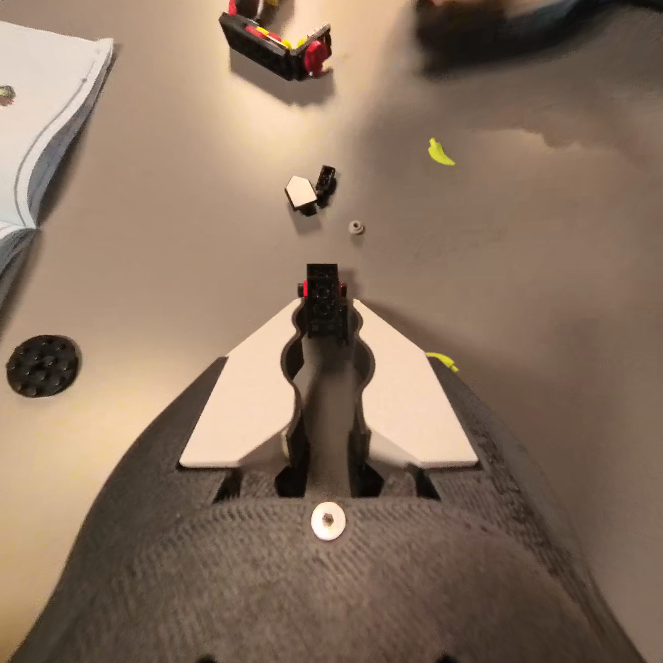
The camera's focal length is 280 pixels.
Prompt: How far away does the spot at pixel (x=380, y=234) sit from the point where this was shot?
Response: 16.4 cm

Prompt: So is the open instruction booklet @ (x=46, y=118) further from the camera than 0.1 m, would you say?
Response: yes

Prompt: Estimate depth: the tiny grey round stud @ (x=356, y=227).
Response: 16.0 cm

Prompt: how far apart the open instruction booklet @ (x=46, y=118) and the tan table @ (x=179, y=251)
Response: 10.9 cm

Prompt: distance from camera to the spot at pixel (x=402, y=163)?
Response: 17.3 cm

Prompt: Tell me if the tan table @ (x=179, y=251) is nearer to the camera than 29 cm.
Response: yes

